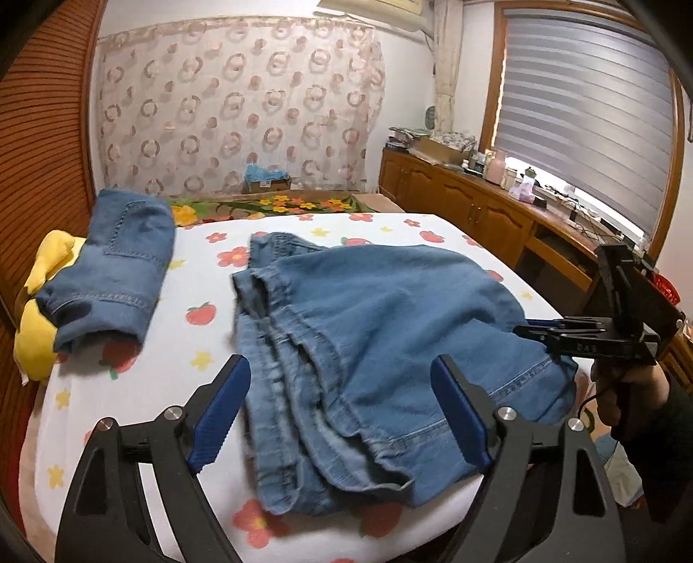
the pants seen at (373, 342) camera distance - 0.19 metres
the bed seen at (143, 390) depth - 0.16 metres
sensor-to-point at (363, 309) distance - 0.21 metres
